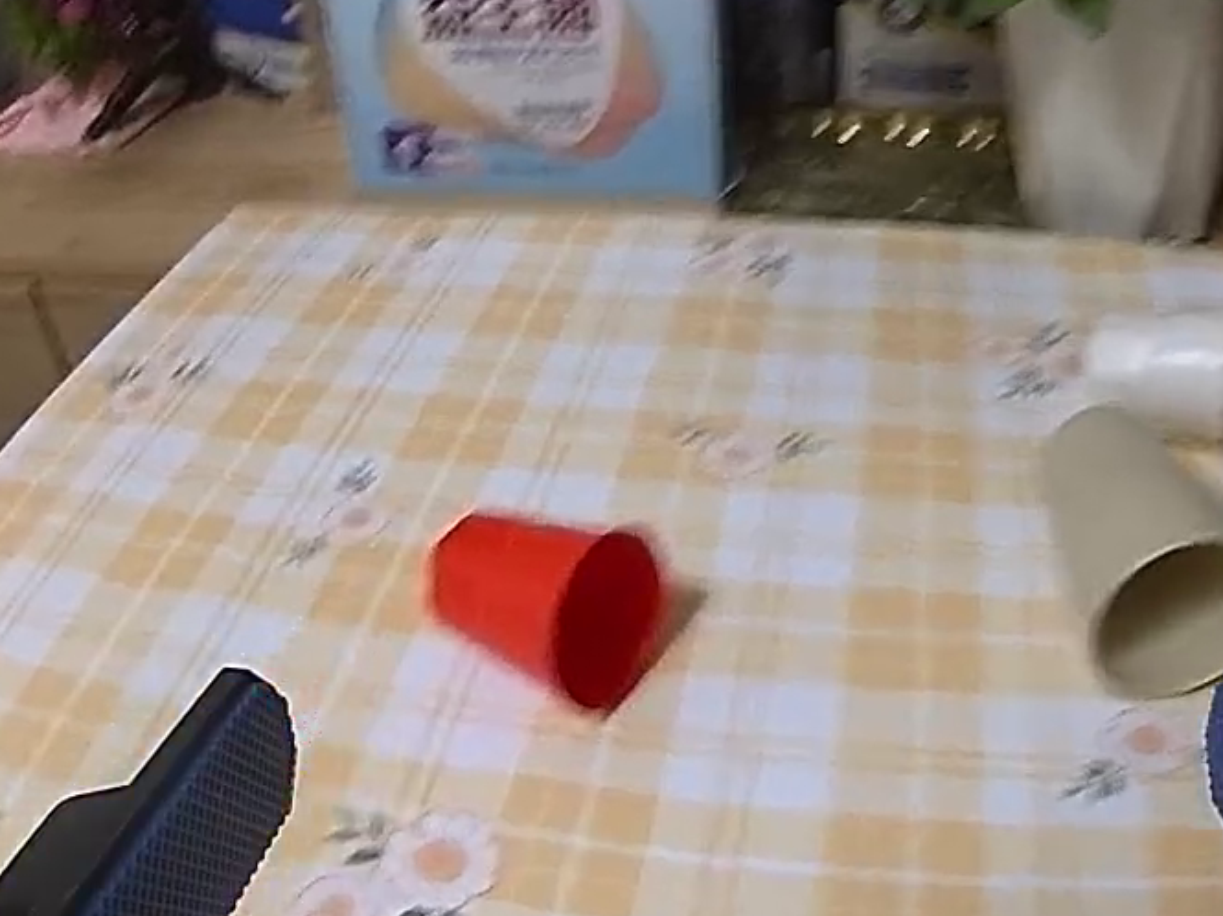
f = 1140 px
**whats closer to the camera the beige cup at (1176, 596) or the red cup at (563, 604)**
red cup

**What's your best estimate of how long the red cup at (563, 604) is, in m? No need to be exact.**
0.08

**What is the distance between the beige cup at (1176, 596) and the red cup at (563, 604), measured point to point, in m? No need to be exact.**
0.23

